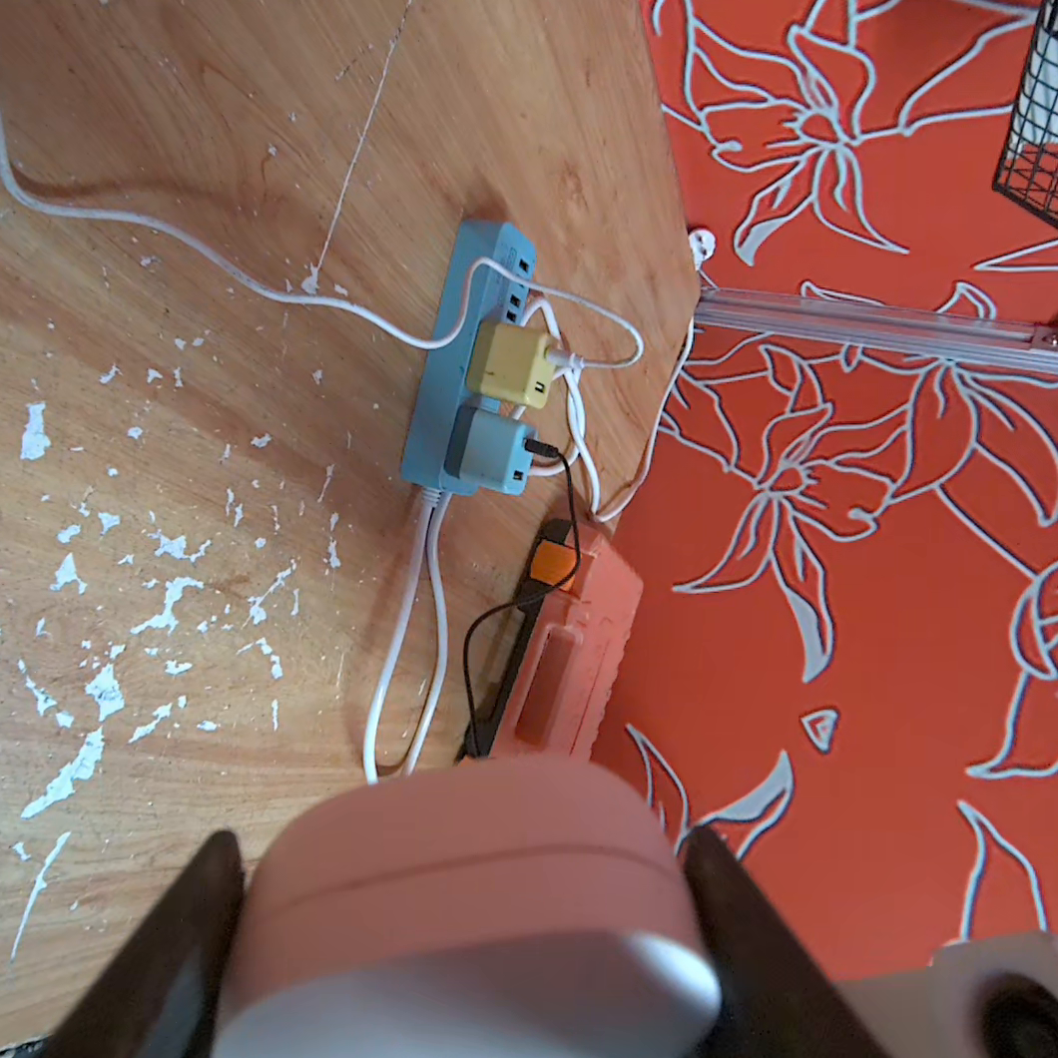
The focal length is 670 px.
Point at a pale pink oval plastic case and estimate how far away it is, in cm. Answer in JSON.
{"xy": [470, 949], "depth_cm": 6.5}
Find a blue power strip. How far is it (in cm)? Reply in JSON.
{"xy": [450, 388], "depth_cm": 40.7}
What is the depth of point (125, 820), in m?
0.313
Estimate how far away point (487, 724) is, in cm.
58.1
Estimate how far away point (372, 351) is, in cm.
37.8
